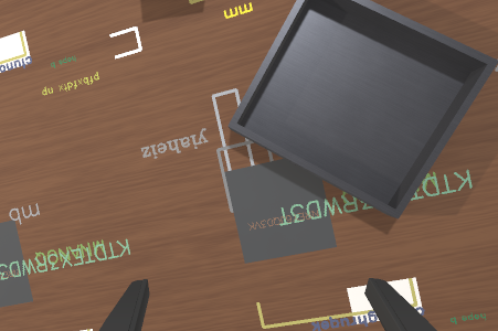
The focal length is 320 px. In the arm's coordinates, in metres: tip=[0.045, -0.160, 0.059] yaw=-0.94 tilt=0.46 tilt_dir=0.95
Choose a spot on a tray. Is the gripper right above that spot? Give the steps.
Tray: pixel (360, 95)
Where the gripper would land: (259, 229)
Gap right in the picture: about 0.068 m
Gap up in the picture: about 0.094 m
Picture right, in the arm's axes = (cos(yaw), sin(yaw)) = (cos(-0.94), sin(-0.94)) = (0.590, -0.808)
Picture up, in the arm's axes = (-sin(yaw), cos(yaw)) = (0.808, 0.590)
Move = gap right * picture right + gap up * picture up = 0.068 * (0.590, -0.808) + 0.094 * (0.808, 0.590) = (0.116, 0.001) m
Target = tip + move = (0.045, -0.160) + (0.116, 0.001) = (0.161, -0.159) m
Length of the move = sqrt(0.116^2 + 0.001^2) = 0.116 m
Lined up (within 0.02 m)? 0.116 >= 0.02, so no
